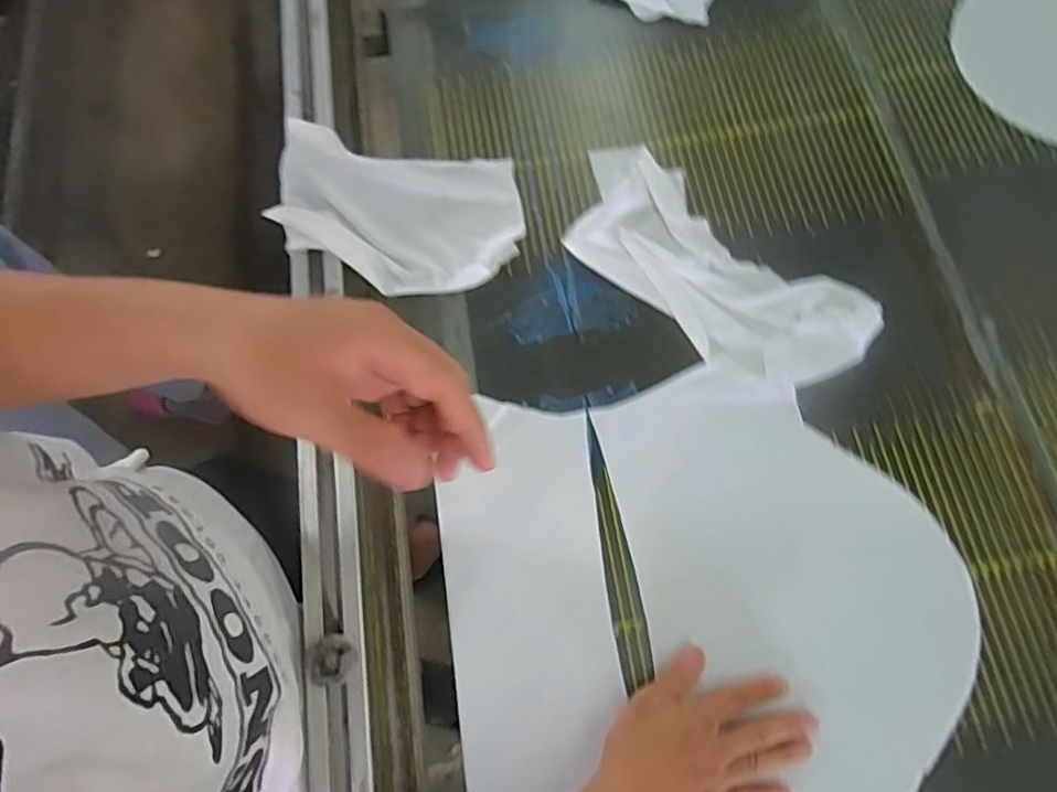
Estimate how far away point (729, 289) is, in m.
0.65
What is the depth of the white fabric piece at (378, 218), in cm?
67.2
